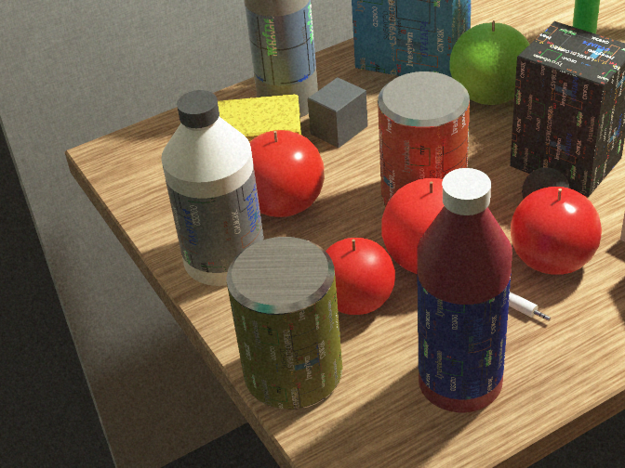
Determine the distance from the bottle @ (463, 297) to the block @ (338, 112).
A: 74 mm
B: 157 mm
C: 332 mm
C
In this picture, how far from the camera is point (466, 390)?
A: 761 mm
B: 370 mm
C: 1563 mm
A
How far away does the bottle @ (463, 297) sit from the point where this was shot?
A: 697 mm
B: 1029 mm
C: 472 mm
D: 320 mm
A
